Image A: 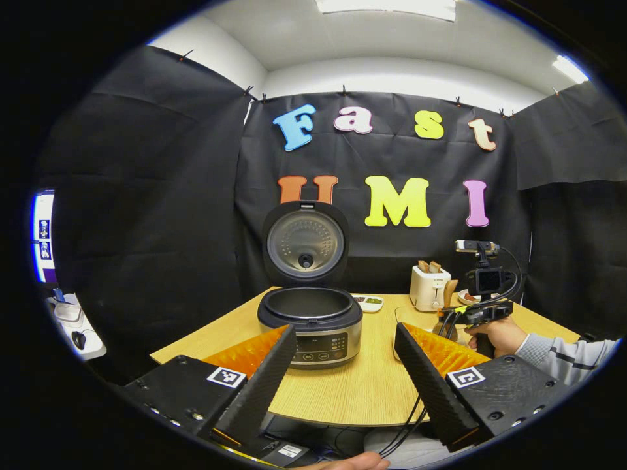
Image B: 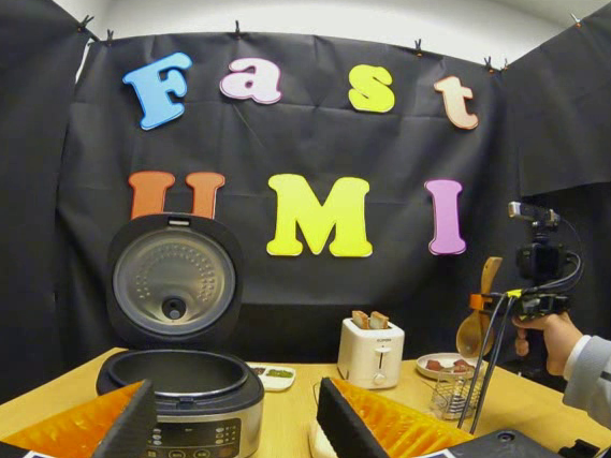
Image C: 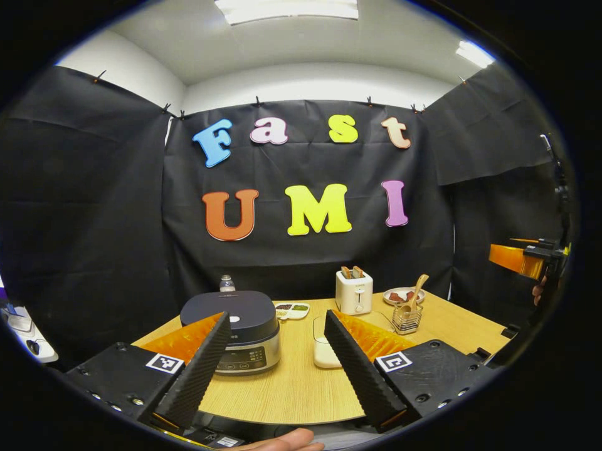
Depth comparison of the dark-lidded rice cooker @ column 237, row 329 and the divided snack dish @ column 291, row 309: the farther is the divided snack dish.
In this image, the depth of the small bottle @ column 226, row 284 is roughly 69.2 cm.
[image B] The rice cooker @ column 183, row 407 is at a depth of 31.2 cm.
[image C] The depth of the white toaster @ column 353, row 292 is 63.9 cm.
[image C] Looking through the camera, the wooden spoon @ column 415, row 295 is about 51.1 cm away.
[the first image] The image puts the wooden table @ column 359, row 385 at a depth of 28.9 cm.
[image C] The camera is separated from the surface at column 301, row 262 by 97.3 cm.
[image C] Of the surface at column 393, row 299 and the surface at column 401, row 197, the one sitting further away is the surface at column 401, row 197.
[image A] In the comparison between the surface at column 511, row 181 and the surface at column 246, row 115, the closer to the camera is the surface at column 511, row 181.
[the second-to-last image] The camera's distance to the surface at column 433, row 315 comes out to 103.3 cm.
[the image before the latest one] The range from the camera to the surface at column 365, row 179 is 110.0 cm.
